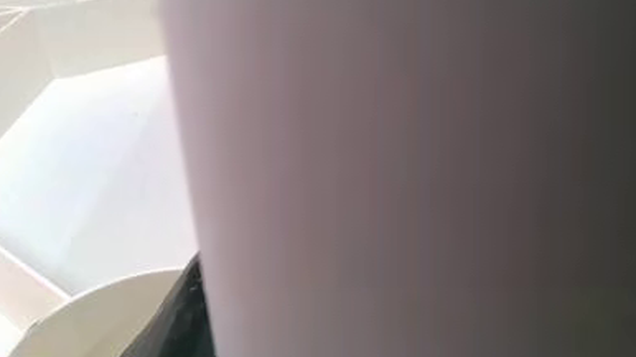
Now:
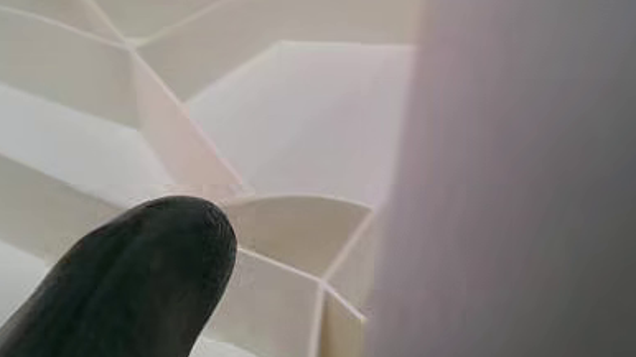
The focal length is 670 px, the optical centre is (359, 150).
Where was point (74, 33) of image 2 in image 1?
out of view
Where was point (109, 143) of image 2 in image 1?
out of view
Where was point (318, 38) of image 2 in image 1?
[95, 69]
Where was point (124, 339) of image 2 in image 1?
out of view
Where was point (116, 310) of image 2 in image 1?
out of view
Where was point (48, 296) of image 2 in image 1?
on the gripper
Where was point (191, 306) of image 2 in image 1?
on the gripper
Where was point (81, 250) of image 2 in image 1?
on the gripper
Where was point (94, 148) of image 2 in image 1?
out of view
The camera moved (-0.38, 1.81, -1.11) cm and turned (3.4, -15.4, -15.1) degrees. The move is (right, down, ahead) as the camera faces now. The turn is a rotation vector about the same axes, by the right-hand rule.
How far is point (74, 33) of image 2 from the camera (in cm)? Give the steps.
In image 1: out of view, so can't triangulate
Depth ≈ 24.3 cm
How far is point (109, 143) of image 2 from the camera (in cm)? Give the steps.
In image 1: out of view, so can't triangulate
Depth ≈ 22.0 cm
